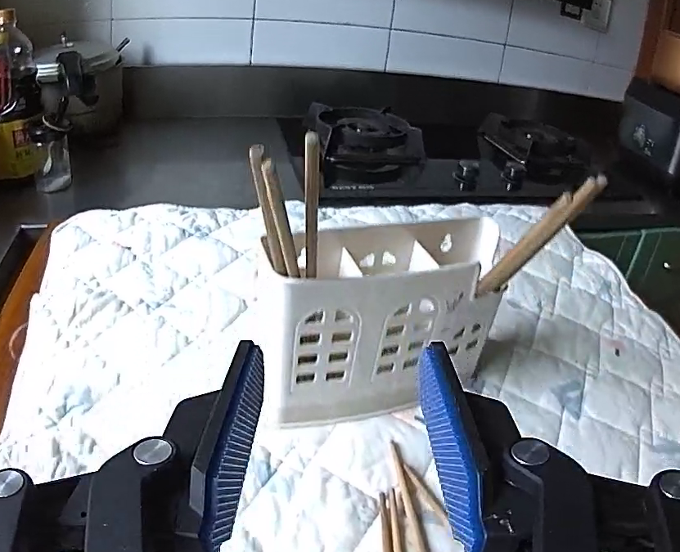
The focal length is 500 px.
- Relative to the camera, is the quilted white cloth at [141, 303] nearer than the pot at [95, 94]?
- yes
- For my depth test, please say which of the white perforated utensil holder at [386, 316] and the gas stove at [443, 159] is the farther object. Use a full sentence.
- Of the white perforated utensil holder at [386, 316] and the gas stove at [443, 159], the more remote from the camera is the gas stove.
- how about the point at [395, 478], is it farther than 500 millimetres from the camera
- no
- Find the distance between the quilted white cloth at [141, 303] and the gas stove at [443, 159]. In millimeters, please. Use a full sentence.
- A straight line from the quilted white cloth at [141, 303] to the gas stove at [443, 159] would be 731 millimetres long.
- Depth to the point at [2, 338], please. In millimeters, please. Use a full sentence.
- The distance between the lens and the point at [2, 338] is 422 millimetres.
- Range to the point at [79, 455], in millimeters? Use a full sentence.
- The range from the camera to the point at [79, 455] is 326 millimetres.
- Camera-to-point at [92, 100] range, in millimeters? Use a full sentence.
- From the lens, the point at [92, 100] is about 729 millimetres away.
